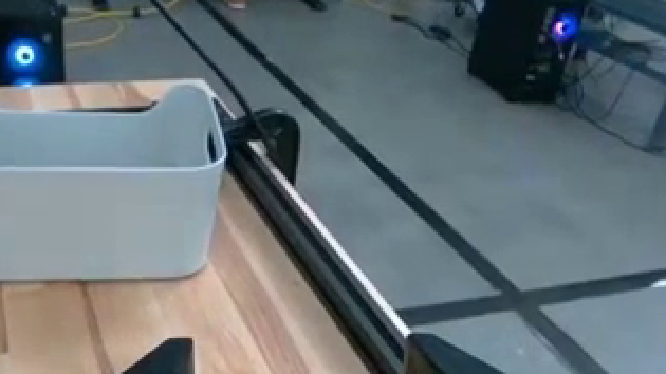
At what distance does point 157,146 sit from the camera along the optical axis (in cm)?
50.6

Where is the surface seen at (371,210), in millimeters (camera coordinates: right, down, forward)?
(122, 83, 2351)

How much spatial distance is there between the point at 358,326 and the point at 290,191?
15.9 cm

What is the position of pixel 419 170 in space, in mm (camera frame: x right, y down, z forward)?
(319, -57, 2681)

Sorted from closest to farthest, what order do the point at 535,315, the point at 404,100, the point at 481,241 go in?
1. the point at 535,315
2. the point at 481,241
3. the point at 404,100

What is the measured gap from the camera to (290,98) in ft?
10.463

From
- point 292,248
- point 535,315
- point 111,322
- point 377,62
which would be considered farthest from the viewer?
point 377,62

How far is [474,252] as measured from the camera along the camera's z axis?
2.205 meters

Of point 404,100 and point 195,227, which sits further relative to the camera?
point 404,100

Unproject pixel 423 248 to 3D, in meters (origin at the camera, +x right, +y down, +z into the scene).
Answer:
(0.276, 0.194, 2.176)

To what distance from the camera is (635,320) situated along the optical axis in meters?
2.008

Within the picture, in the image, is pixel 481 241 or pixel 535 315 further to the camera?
pixel 481 241

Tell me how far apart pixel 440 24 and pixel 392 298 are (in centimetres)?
295.1

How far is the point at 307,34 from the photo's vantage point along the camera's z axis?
13.552 ft

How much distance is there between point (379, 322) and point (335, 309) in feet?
0.110

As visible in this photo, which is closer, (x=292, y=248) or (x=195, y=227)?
(x=195, y=227)

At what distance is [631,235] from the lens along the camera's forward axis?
2468 mm

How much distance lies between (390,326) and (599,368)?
1580 millimetres

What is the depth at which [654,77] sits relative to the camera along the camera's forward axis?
3129 mm

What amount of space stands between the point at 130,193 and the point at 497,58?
10.900 feet

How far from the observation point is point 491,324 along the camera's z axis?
1.877 metres

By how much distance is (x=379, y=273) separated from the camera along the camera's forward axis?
2.013 meters

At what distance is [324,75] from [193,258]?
3.149 m
